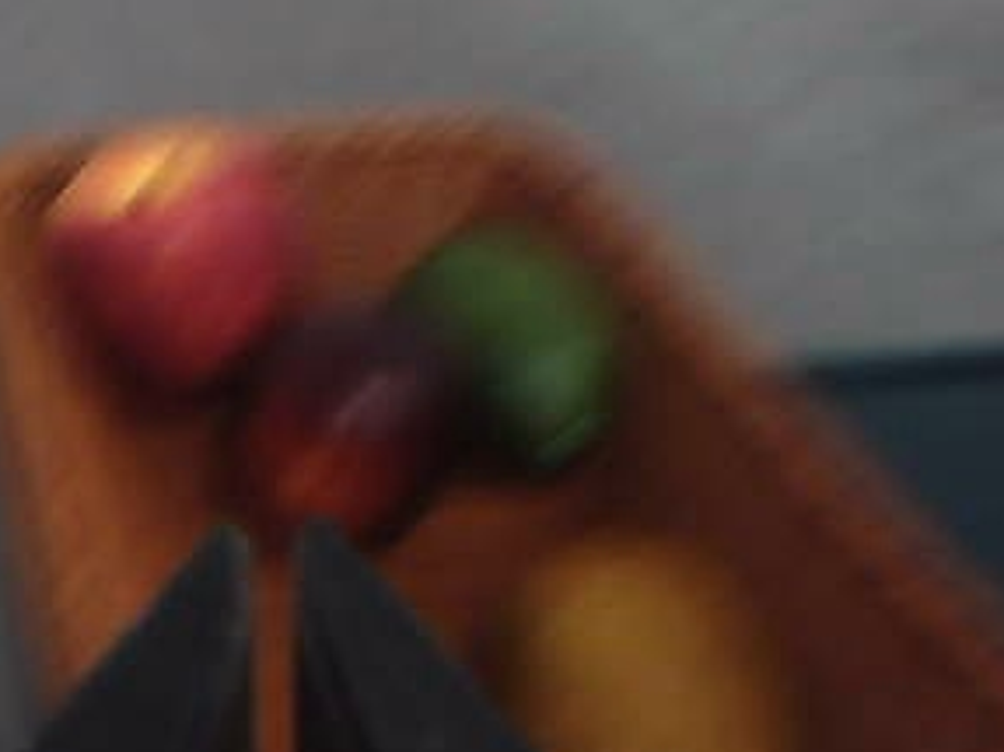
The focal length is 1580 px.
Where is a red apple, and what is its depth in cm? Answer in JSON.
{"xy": [362, 396], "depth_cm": 39.0}
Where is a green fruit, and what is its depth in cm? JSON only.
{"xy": [515, 309], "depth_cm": 43.1}
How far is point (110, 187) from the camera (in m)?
0.446
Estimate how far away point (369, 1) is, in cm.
74.9
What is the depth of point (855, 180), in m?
0.644
